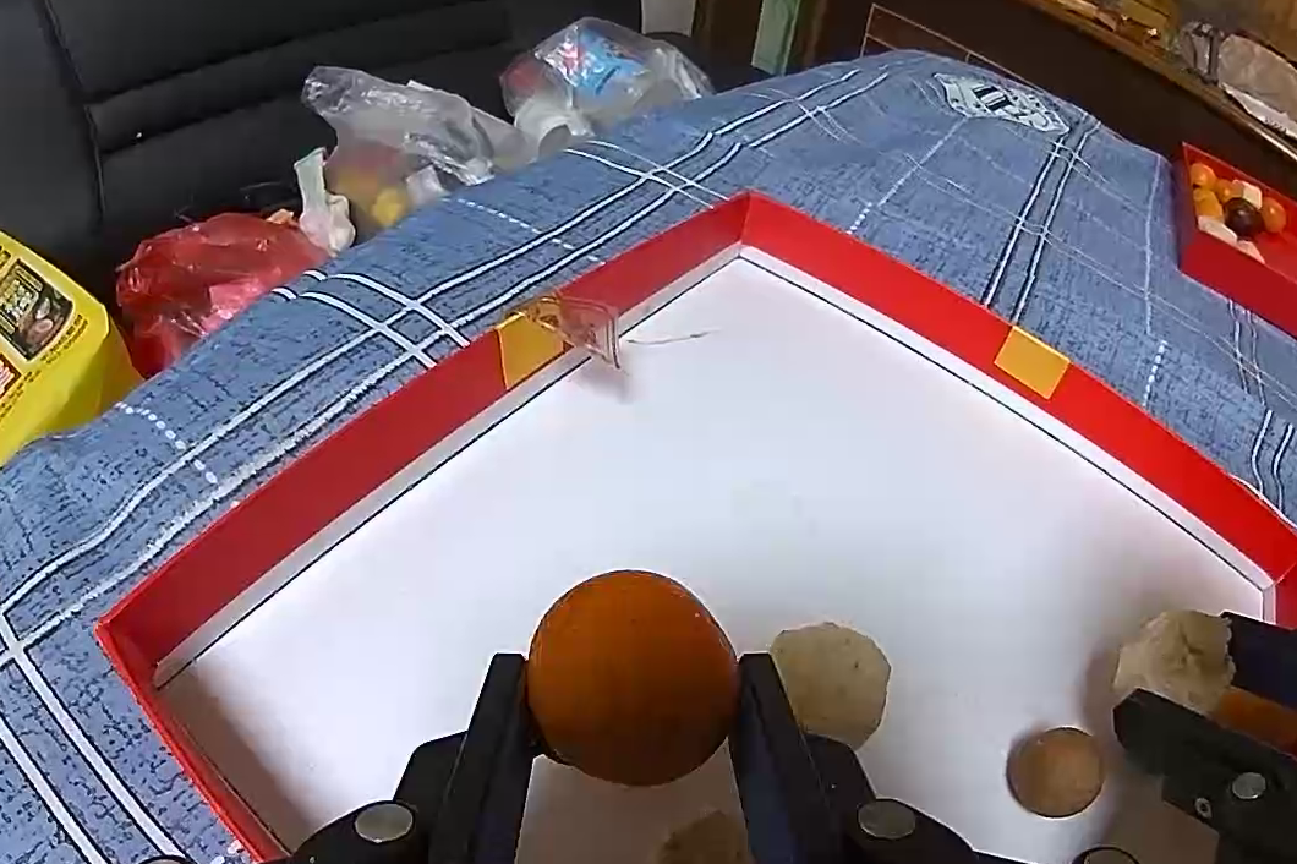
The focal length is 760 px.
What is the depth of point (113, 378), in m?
0.51
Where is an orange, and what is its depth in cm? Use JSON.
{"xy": [628, 681], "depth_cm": 9.9}
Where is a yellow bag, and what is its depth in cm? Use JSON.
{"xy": [3, 355], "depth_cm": 49.7}
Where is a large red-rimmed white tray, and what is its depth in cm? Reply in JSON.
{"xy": [819, 432], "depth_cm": 22.5}
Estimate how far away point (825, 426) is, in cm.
22.7
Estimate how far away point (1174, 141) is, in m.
0.62
